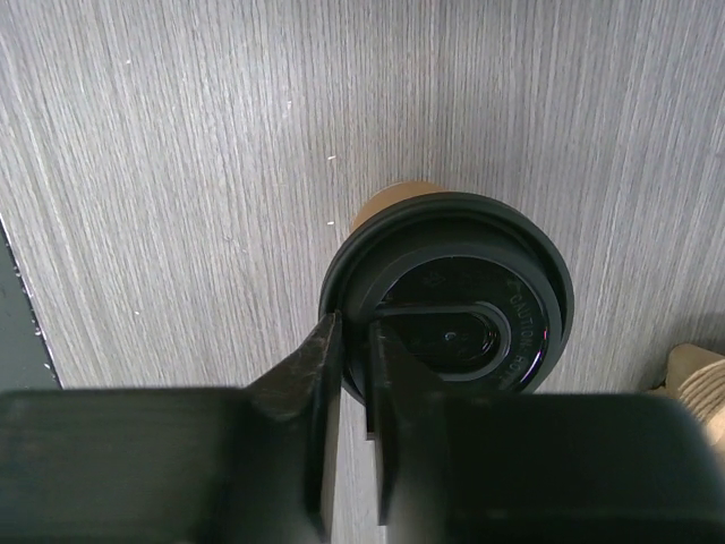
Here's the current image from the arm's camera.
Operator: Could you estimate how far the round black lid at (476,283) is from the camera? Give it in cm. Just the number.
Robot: 13.6
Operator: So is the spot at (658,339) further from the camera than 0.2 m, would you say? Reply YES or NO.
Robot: YES
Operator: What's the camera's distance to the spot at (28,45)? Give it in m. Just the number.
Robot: 0.199
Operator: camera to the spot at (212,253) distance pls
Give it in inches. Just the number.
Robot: 9.6
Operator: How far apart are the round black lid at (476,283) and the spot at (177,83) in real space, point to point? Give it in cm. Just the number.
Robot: 17.0
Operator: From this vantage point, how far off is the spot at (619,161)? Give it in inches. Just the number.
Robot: 9.2
